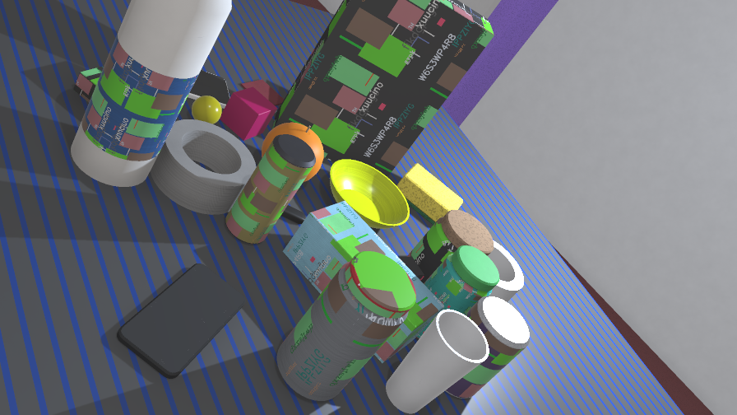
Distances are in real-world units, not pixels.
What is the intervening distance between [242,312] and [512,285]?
0.423 metres

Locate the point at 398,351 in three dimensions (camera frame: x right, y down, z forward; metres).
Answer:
(0.036, 0.171, 0.817)

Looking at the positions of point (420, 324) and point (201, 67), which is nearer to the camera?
point (201, 67)

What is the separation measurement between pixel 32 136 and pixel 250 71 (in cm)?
43.5

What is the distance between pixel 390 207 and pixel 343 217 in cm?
20.1

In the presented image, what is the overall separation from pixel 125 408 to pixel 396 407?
29.6cm

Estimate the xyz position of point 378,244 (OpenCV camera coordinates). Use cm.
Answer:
(1.2, 4.4, 83.0)

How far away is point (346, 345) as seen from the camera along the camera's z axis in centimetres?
63.9

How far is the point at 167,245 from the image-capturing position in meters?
0.738

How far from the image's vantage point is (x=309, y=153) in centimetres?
76.5

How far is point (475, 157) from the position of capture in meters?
1.370

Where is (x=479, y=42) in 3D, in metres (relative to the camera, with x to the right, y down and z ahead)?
(0.151, -0.225, 0.938)

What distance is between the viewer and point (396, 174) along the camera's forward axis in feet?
3.730

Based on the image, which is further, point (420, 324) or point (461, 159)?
point (461, 159)

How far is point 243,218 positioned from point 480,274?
28.3 centimetres

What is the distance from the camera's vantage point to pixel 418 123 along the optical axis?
1.012 m

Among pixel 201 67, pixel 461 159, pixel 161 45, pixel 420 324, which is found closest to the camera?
pixel 161 45

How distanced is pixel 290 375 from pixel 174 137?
31.3 centimetres

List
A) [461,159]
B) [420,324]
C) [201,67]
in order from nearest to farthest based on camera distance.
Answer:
1. [201,67]
2. [420,324]
3. [461,159]

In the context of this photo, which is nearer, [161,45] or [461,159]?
[161,45]

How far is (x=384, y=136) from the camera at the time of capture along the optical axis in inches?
40.39

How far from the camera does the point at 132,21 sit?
659mm

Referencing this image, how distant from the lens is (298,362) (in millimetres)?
670
